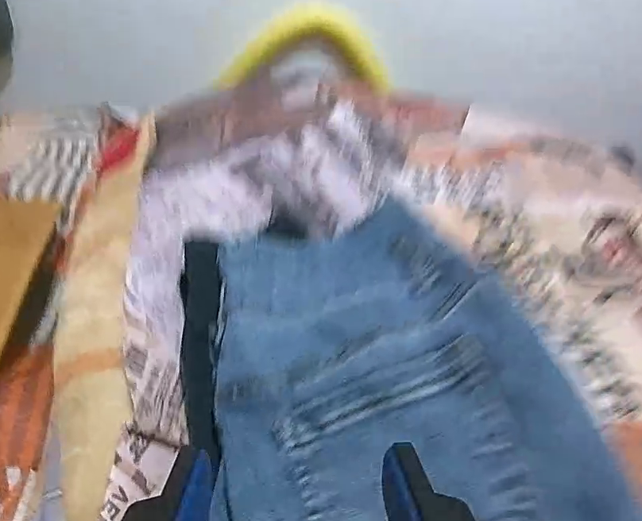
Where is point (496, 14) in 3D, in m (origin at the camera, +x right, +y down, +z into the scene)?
(0.507, -0.727, 1.225)

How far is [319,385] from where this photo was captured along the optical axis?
27.3 centimetres

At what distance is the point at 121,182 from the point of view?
19.93 inches

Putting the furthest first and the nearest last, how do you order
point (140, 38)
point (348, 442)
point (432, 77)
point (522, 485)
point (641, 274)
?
point (432, 77), point (140, 38), point (641, 274), point (348, 442), point (522, 485)

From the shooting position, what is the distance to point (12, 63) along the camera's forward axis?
1.131 meters

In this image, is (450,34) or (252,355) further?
(450,34)

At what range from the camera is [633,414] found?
274 mm

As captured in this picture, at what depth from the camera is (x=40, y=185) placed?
570 mm

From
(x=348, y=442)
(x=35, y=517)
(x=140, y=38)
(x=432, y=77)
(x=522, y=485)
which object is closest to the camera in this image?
(x=522, y=485)

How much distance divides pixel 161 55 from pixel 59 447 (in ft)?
3.912

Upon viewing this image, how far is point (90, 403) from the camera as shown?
30.3cm

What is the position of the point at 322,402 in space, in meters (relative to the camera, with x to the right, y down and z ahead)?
(0.001, 0.079, 0.266)

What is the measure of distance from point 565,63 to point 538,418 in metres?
1.477

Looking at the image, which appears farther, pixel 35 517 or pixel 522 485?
pixel 35 517

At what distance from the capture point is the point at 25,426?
0.334 meters

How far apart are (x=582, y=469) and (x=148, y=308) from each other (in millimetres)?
323

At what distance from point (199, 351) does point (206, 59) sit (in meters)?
1.138

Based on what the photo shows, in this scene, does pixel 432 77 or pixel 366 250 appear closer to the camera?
pixel 366 250

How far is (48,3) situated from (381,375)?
4.422ft

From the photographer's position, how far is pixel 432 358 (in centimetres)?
26.2

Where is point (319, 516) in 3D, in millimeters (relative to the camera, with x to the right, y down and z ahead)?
(0, 126, 218)

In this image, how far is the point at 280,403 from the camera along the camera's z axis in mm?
271

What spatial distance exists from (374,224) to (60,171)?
18.34 inches
